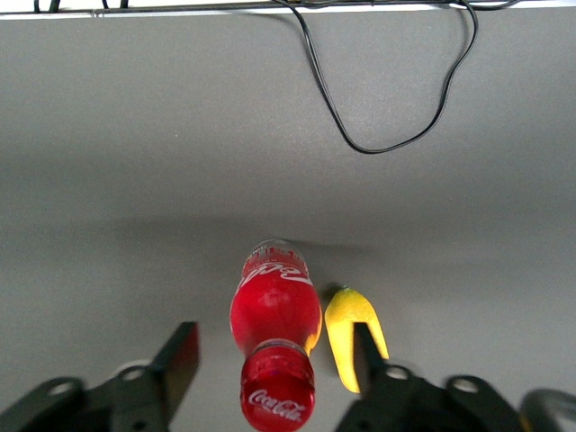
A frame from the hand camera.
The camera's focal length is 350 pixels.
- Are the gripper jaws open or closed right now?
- The jaws are open, with a wide gap between them.
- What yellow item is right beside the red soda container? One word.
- Banana
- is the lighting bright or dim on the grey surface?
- It's fairly dim, with soft shadows across the grey surface.
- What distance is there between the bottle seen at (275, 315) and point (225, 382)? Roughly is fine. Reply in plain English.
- My estimate is 184 mm.
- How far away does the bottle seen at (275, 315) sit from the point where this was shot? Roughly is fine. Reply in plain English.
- Depth: 165 mm.
